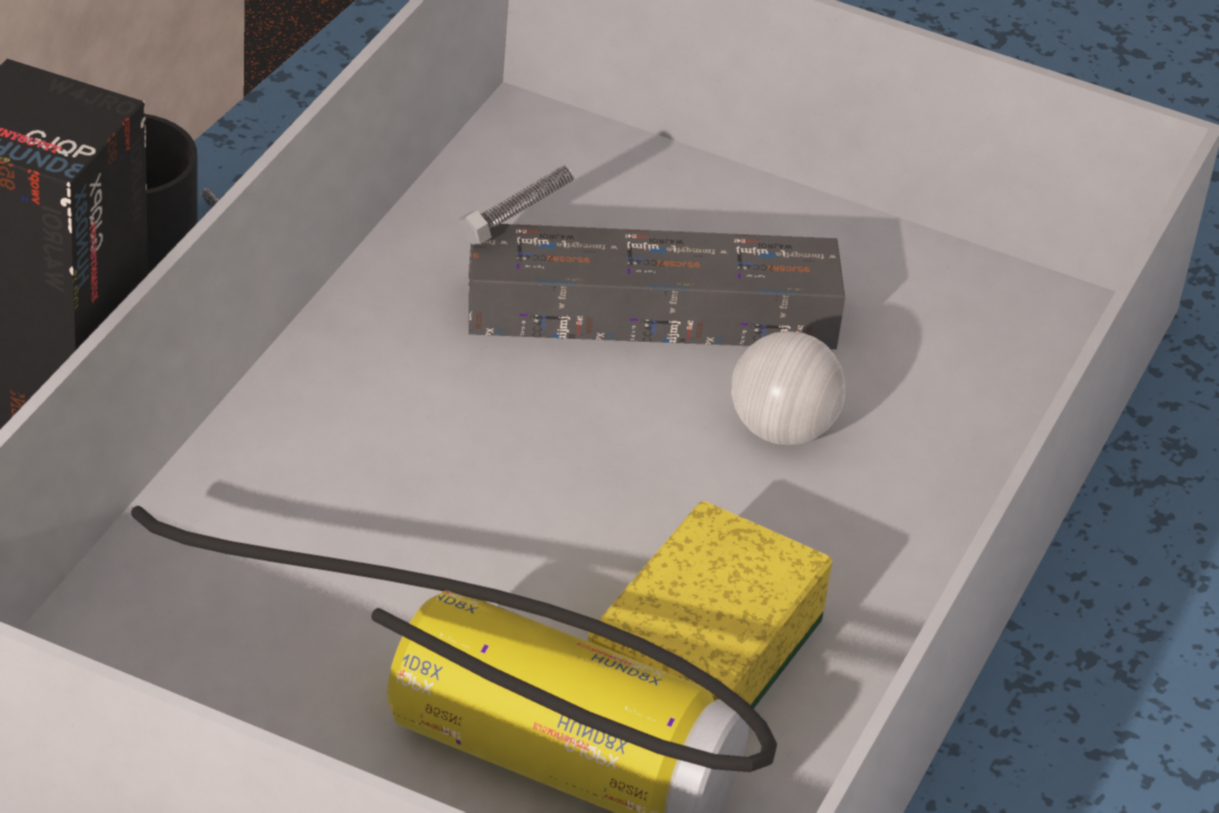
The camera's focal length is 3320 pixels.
Prompt: How wide does the box at (653, 286) measure?
A. 0.04 meters B. 0.06 meters
Response: B

Prompt: Looking at this picture, how long is the box at (653, 286)?
A. 0.51 meters B. 0.19 meters C. 0.31 meters D. 0.84 meters
Response: B

Prompt: Measure how far the jar at (552, 738) and the bolt at (512, 206) are from each other.
A. 0.36 meters B. 0.53 meters
Response: A

